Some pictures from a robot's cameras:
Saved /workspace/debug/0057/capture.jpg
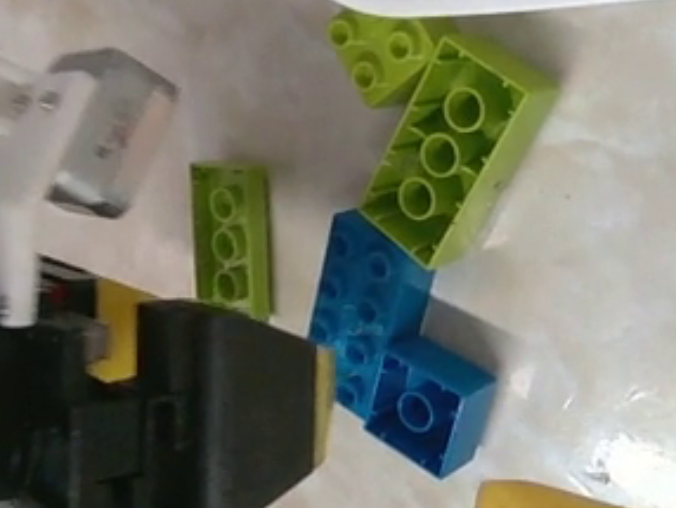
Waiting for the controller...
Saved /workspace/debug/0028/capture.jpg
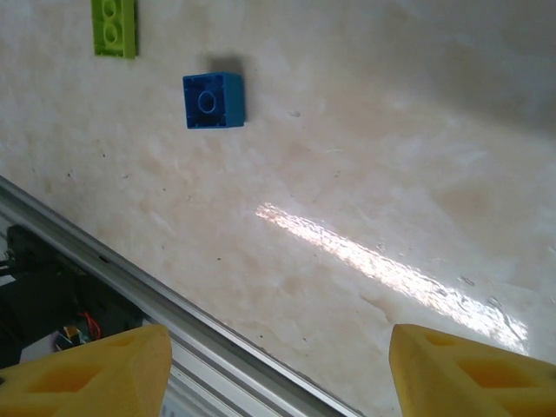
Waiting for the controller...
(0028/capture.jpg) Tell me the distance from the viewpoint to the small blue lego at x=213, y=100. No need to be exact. 212mm
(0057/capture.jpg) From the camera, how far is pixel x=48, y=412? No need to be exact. 231mm
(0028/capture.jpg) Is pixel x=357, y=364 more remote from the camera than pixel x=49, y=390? yes
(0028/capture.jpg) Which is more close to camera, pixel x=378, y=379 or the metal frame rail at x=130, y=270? pixel x=378, y=379
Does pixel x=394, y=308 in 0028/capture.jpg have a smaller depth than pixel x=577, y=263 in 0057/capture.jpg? yes
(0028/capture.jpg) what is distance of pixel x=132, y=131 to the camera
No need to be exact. 269mm
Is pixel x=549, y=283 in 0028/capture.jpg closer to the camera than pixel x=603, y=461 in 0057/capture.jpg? yes
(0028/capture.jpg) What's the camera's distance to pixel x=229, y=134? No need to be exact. 231mm
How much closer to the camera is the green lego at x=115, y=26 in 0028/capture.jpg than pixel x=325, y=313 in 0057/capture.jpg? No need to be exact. 87mm
